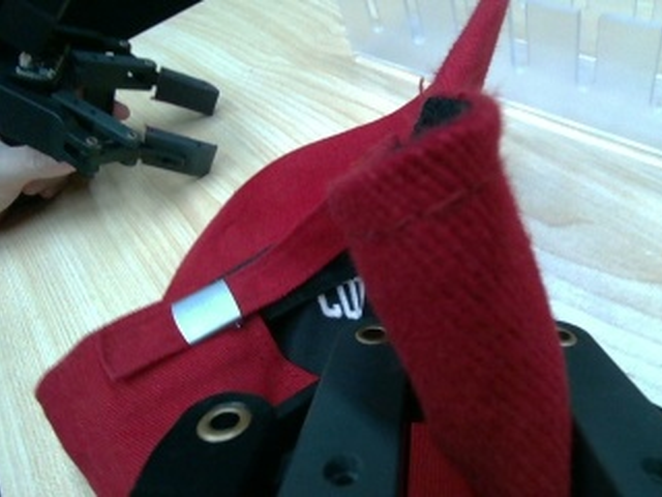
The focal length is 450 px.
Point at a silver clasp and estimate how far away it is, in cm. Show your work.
Pixel: (205, 309)
Edges: (176, 328), (233, 297)
Apparent size = √((233 - 176)² + (328 - 297)²) = 65 px
True size ≈ 2.7 cm
Distance = focal length · true size / apparent size = 450 · 2.7 / 65 = 18.7 cm
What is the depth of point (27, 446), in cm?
19.9
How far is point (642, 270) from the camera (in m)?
0.195
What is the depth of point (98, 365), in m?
0.182
